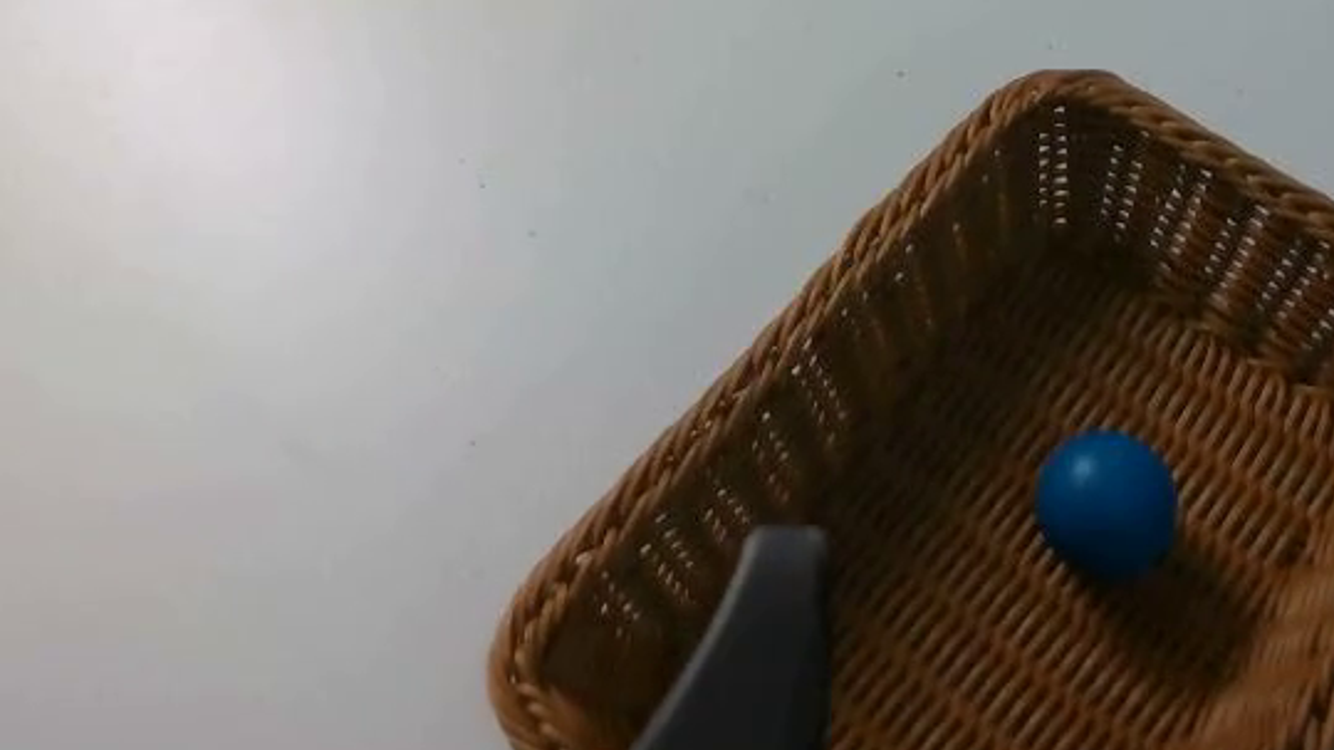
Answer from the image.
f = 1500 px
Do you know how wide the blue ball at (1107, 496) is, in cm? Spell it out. four centimetres
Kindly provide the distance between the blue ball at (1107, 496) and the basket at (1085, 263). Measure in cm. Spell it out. twelve centimetres
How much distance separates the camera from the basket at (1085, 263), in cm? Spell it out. fifty-six centimetres
